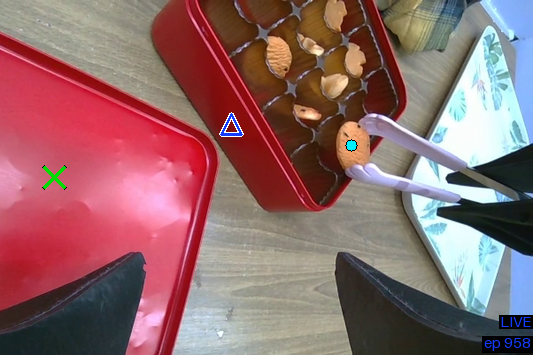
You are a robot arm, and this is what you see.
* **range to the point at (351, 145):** 26.2 cm
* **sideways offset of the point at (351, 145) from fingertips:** 8.2 cm to the right
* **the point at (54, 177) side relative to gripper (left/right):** left
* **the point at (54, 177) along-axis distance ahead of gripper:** 7.1 cm
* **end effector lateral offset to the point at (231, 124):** 0.9 cm to the left
